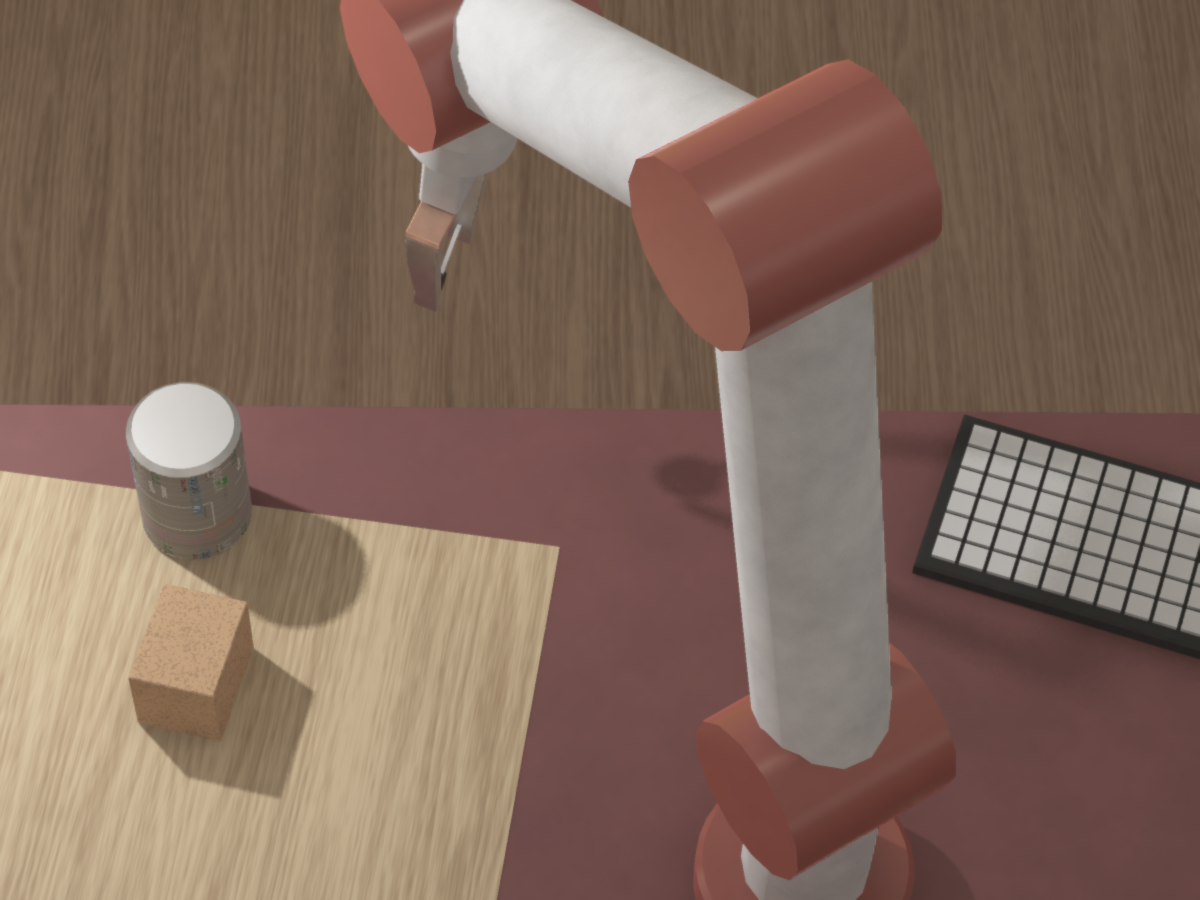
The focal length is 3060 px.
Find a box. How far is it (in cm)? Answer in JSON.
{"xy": [191, 662], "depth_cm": 194.2}
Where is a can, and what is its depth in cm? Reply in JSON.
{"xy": [189, 470], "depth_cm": 196.5}
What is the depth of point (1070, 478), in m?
2.092
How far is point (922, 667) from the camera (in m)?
2.024
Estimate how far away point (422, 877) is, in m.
1.931
